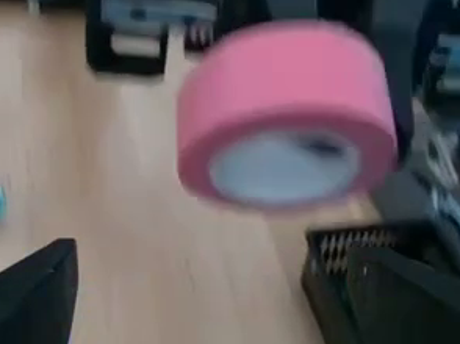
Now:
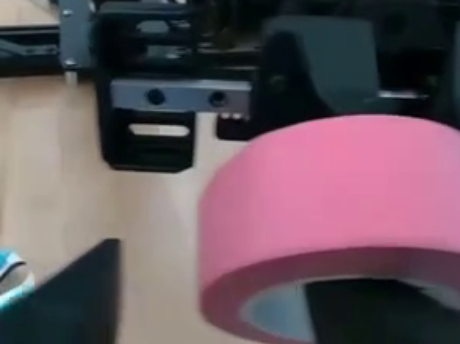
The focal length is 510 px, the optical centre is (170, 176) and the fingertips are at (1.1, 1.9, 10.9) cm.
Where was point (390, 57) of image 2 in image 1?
out of view
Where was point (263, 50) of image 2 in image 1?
out of view
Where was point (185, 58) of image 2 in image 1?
out of view
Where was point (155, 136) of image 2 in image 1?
[132, 49]
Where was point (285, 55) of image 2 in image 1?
out of view
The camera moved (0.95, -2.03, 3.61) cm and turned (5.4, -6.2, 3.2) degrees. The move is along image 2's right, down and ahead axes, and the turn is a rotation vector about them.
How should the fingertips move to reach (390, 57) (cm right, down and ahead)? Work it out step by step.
Same point in image 1: out of view, so can't triangulate
Depth ≈ 15.6 cm
Right of the camera = (x - centre x) * depth / focal length = (390 - 170) * 15.6 / 510 = 6.7 cm
Down from the camera = (y - centre y) * depth / focal length = (57 - 176) * 15.6 / 510 = -3.6 cm
Offset = (right, down, depth) - fingertips = (6.7, -3.6, 15.6) - (1.1, 1.9, 10.9) = (5.6, -5.5, 4.7) cm
If I closed now, would that point be between the fingertips? no
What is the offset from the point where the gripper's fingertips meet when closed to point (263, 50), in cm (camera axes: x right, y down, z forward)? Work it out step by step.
Same point in image 1: out of view, so can't triangulate
Depth ≈ 14.1 cm
Right of the camera = (x - centre x) * depth / focal length = (263 - 170) * 14.1 / 510 = 2.6 cm
Down from the camera = (y - centre y) * depth / focal length = (50 - 176) * 14.1 / 510 = -3.5 cm
Offset = (right, down, depth) - fingertips = (2.6, -3.5, 14.1) - (1.1, 1.9, 10.9) = (1.5, -5.4, 3.2) cm
If I closed now, would that point be between the fingertips? no
